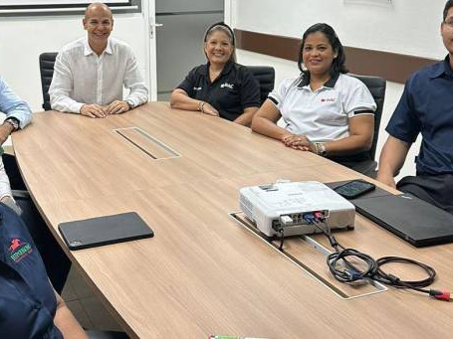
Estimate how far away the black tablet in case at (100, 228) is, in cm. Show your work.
Edges: (61, 237), (147, 223)
Physical size ~ 25.7 cm
Size in the image = sqrt((147 - 61)**2 + (237 - 223)**2) = 87 px
Focal length ~ 570 px
Depth = focal length * physical size / size in the image = 570 * 25.7 / 87 = 168.4 cm
